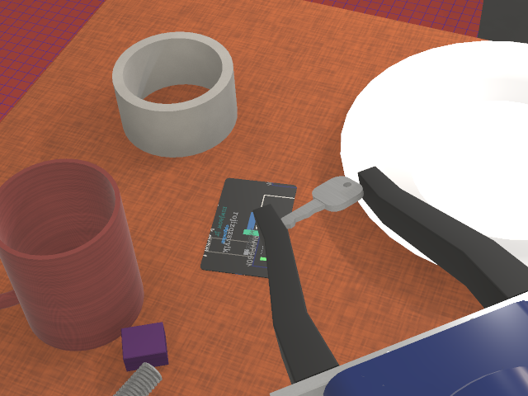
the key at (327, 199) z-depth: 42.3 cm.
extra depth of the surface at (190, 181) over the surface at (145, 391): 13.4 cm.
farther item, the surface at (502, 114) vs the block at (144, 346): The surface at (502, 114).
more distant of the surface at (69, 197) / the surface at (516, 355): The surface at (69, 197).
